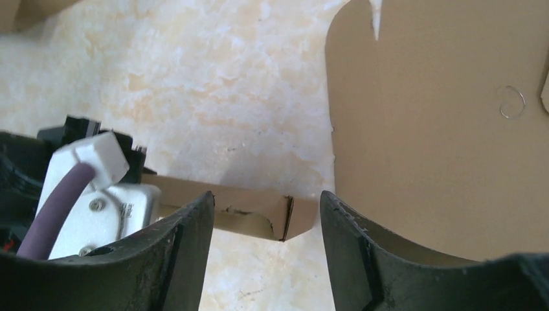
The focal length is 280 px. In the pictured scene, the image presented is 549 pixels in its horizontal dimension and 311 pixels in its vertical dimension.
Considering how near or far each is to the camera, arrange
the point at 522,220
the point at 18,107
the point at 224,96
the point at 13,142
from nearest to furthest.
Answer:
1. the point at 13,142
2. the point at 522,220
3. the point at 224,96
4. the point at 18,107

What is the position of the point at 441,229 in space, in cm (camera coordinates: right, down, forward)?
(16.8, 7.3, 27.9)

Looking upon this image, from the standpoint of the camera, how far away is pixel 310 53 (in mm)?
346

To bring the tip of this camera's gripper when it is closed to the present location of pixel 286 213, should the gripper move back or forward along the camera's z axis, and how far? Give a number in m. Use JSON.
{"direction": "forward", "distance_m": 0.046}

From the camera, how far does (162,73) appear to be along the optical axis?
400 millimetres

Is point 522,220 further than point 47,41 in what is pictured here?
No

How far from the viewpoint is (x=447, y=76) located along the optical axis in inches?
11.79

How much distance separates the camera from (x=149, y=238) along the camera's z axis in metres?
0.084

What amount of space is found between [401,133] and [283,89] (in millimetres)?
146

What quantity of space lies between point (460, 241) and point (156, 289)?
0.974 ft

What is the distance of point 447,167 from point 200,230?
27.1 cm

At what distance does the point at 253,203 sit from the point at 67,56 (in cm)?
46.3

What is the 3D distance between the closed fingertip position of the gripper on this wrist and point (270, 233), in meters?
0.041

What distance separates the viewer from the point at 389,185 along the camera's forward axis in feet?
0.981

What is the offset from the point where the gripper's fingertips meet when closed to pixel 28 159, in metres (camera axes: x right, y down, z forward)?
(-0.136, -0.019, 0.008)

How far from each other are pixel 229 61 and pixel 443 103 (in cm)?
26.3

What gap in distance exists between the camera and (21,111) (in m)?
0.464

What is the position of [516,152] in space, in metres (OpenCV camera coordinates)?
(0.239, -0.005, 0.272)

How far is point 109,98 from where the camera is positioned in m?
0.420

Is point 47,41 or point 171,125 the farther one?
point 47,41

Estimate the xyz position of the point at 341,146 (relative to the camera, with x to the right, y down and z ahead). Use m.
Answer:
(0.076, -0.013, 0.318)

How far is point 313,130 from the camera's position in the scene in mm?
331

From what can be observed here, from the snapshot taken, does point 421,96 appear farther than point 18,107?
No

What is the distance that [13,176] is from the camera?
0.151 m

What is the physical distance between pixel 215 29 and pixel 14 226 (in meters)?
0.322

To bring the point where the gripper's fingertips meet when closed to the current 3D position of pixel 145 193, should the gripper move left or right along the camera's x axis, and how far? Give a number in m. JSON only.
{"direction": "left", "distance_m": 0.055}

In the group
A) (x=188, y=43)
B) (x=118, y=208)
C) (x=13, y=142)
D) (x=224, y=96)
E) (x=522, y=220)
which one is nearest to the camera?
(x=118, y=208)
